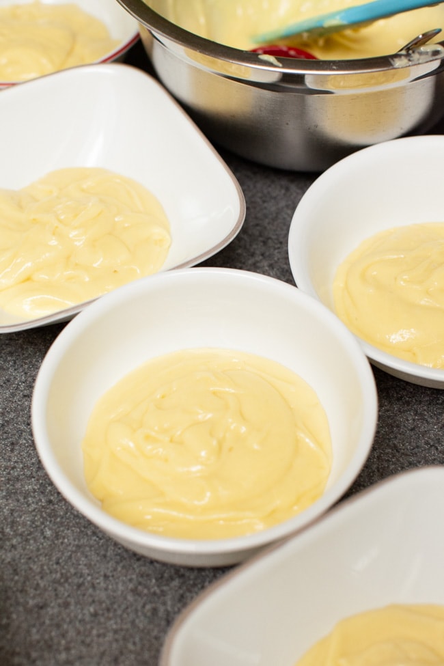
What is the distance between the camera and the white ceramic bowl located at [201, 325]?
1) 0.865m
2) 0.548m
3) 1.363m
2
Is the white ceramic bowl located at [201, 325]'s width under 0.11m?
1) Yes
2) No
2
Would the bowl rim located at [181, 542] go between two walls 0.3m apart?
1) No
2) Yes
2
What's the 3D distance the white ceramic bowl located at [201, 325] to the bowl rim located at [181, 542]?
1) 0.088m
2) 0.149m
2
